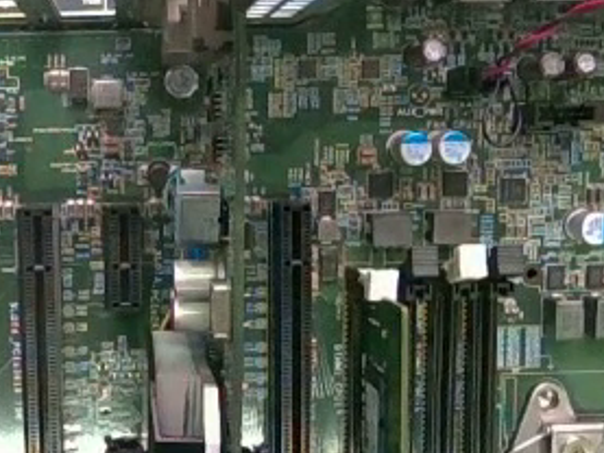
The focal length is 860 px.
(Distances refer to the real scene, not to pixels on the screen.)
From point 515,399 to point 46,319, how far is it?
121mm

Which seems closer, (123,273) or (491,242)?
(123,273)

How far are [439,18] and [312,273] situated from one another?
0.070 metres

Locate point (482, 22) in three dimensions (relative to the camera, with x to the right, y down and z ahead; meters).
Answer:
(0.044, -0.050, 0.221)

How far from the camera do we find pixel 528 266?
231 millimetres

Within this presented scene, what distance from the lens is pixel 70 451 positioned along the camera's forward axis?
0.211 m

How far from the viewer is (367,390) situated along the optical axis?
0.709ft

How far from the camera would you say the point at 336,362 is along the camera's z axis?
22.2cm

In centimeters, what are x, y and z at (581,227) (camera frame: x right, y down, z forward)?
(6.7, 0.0, 22.7)

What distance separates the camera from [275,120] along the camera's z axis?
214 mm

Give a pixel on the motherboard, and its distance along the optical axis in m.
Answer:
(585, 131), 0.230 m

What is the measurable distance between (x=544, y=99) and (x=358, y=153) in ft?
0.157

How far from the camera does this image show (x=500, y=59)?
0.204 meters

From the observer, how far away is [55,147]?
0.668ft

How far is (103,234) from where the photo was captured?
20.7 cm

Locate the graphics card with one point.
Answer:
(188,414)

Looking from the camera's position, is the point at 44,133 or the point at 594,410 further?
the point at 594,410
